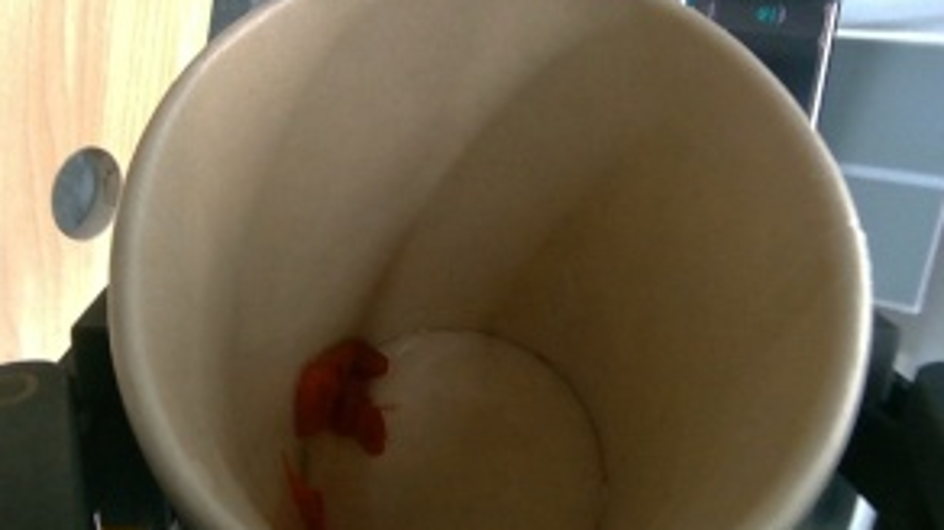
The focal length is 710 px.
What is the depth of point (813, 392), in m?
0.07
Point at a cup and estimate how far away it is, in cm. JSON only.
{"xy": [612, 218], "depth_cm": 11.5}
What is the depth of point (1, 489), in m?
0.06
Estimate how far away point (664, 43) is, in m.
0.09
